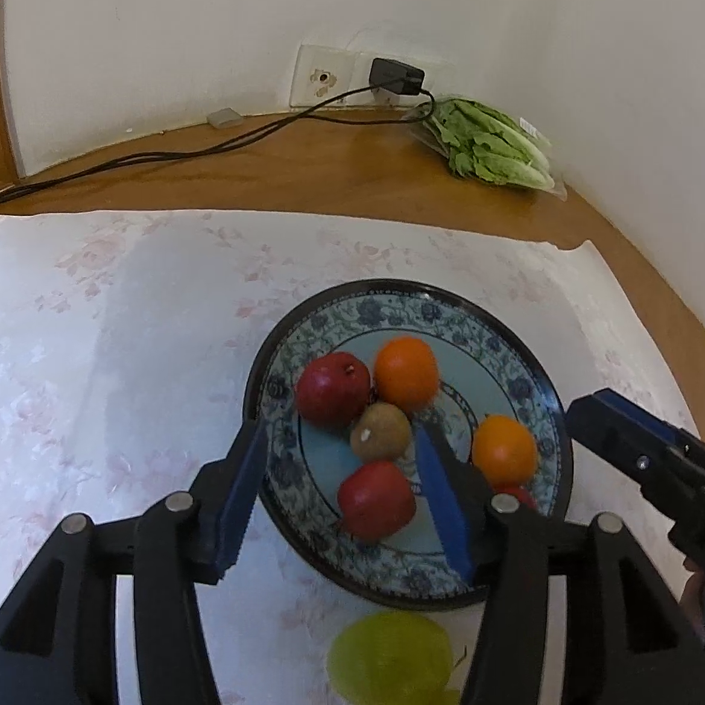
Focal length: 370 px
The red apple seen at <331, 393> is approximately 1 inch in width.
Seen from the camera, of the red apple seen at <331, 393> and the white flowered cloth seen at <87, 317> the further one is the white flowered cloth.
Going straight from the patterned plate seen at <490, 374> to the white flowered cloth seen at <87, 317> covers 9 inches.
